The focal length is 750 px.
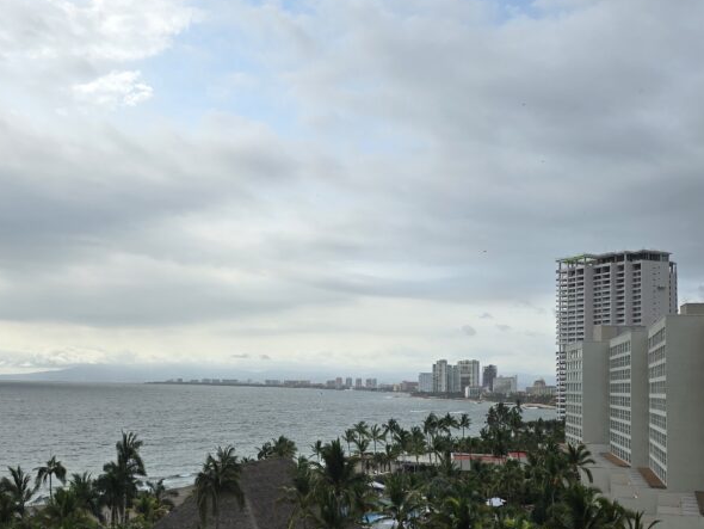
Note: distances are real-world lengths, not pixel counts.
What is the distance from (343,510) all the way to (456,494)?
8057 millimetres

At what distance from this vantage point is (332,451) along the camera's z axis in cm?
4121

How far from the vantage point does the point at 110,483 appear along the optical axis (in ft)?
206

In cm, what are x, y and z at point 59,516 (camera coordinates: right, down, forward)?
(-1810, 1557, 4451)

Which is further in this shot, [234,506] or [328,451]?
[234,506]

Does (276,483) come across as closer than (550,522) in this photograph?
No

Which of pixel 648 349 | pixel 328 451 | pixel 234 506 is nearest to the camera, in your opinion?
pixel 328 451

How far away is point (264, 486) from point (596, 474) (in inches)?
1292

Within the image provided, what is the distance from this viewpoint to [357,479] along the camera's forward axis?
42276 mm

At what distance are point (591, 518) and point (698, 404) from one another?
2945 cm

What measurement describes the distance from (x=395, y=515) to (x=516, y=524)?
7367 millimetres

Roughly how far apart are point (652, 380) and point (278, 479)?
3919 cm

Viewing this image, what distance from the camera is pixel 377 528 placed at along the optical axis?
68.4 meters

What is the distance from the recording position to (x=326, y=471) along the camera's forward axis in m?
40.9

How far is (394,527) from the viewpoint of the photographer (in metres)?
63.2

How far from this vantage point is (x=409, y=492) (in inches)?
1976

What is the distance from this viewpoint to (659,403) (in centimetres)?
6714

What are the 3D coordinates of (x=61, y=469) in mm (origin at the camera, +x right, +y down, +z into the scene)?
(-29546, 20906, 73658)

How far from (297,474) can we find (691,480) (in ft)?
105

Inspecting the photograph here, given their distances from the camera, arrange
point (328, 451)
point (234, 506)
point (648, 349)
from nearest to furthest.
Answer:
point (328, 451), point (234, 506), point (648, 349)

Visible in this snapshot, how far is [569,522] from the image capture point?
3582 cm

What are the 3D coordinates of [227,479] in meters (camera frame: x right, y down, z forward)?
(-8.02, 13.82, 46.71)
